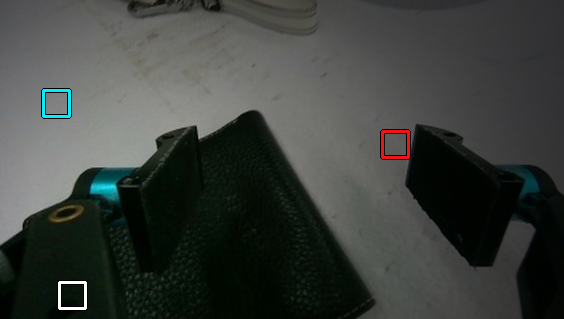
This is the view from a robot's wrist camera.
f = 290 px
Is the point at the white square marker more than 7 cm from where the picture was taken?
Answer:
no
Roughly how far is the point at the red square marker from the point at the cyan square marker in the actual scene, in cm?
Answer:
Just about 19.7 cm.
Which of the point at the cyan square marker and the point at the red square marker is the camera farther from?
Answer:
The point at the cyan square marker is further away.
